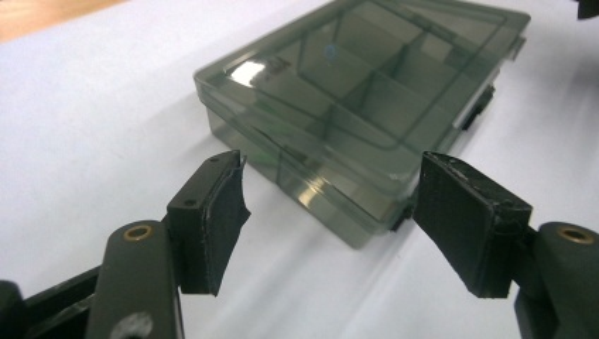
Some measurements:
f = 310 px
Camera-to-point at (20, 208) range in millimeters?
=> 166 millimeters
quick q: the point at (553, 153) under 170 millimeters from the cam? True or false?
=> False
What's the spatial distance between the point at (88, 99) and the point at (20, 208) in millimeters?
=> 86 millimeters
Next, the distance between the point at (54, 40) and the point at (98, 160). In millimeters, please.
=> 133 millimeters
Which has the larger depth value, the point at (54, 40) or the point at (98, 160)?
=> The point at (54, 40)
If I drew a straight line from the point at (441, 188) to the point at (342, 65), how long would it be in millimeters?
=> 157 millimeters
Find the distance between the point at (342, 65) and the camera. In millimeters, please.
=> 222 millimeters
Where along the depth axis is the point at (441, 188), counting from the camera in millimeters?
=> 88 millimeters
